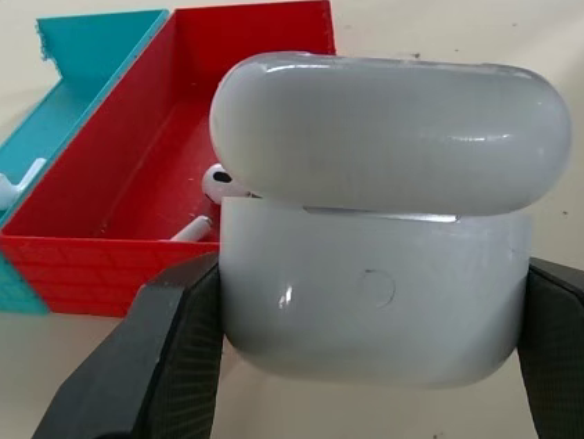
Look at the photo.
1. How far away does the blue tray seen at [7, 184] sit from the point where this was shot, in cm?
It's 28.3 centimeters away.
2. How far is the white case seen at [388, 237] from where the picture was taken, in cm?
That's 8.2 centimeters.
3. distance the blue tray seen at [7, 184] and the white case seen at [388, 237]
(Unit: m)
Roughly 0.255 meters in a straight line.
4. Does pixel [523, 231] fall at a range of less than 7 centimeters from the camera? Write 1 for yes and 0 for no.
0
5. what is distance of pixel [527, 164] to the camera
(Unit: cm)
About 7.6 centimeters.
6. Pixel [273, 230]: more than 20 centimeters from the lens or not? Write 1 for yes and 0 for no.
0
